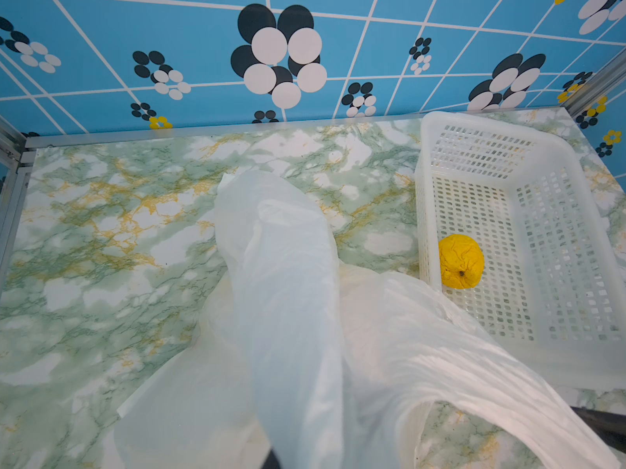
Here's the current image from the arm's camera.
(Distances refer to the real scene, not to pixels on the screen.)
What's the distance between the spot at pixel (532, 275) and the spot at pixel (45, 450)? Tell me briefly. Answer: Close to 69.0 cm.
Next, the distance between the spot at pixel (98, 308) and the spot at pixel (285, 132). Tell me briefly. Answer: My estimate is 38.8 cm.
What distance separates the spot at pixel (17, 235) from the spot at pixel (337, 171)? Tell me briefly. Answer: Approximately 49.3 cm.
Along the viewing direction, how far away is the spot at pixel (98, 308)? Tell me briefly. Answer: Somewhere near 35.6 cm.
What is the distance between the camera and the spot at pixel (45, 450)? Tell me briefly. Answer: 30.5 cm or so.
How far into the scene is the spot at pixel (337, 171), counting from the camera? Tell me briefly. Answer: The depth is 47.6 cm.
